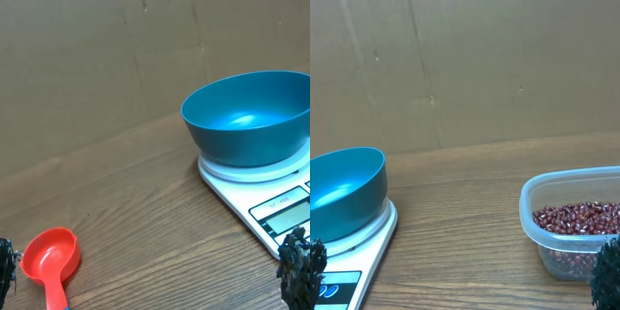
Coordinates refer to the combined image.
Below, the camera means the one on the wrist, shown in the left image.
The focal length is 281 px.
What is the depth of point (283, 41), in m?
0.643
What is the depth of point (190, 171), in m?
0.424
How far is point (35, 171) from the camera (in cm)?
56.6
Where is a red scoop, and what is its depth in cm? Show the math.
Pixel: (50, 258)
Opposite edges: (21, 259), (73, 273)
Size in pixels = sqrt((73 - 21)^2 + (273 - 259)^2) = 54 px
Physical size ≈ 6.3 cm
Depth = focal length * physical size / size in pixels = 281 * 6.3 / 54 = 32.8 cm
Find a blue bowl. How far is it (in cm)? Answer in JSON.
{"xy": [253, 115], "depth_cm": 41.7}
